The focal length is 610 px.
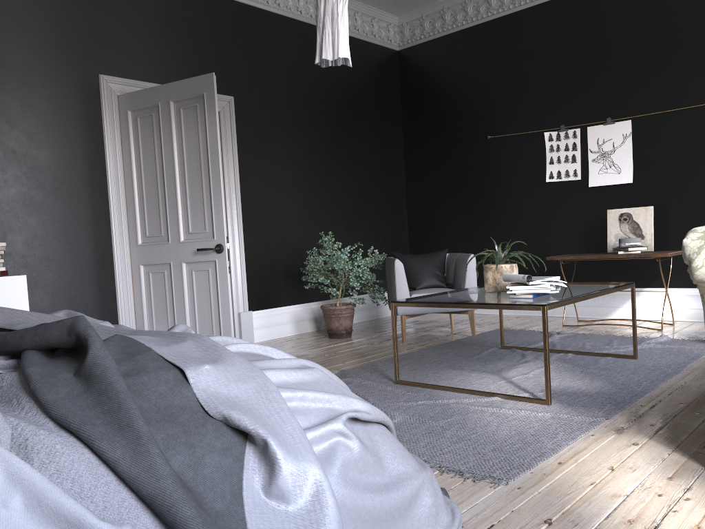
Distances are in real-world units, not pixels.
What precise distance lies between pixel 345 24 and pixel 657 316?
4.79 m

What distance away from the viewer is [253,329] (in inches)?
250

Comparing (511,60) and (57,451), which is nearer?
(57,451)

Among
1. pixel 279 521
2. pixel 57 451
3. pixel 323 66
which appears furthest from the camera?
pixel 323 66

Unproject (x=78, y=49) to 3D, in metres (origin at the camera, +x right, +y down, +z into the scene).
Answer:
(-2.28, -1.88, 5.07)

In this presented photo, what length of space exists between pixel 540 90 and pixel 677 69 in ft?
4.66

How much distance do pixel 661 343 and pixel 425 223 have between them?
147 inches

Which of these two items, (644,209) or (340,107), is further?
(340,107)

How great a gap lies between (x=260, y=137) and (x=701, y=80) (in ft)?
14.4

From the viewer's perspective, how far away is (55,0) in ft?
16.2

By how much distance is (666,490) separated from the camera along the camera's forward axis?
2.20 m

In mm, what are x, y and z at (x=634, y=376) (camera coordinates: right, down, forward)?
(1805, 638, 3908)

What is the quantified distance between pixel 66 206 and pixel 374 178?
392 cm

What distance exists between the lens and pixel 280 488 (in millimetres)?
1327

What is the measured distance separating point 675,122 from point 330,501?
19.7 ft

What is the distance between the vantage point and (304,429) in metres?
1.49

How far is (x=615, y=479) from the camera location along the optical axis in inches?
92.0

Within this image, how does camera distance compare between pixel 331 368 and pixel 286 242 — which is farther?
pixel 286 242

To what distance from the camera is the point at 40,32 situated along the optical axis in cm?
486

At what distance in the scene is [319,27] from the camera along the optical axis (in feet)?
9.82

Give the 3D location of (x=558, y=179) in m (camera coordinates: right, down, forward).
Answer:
(2.31, -1.09, 6.85)

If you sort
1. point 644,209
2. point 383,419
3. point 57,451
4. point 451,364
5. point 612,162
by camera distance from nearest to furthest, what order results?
point 57,451
point 383,419
point 451,364
point 644,209
point 612,162

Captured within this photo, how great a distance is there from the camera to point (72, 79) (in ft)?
16.5
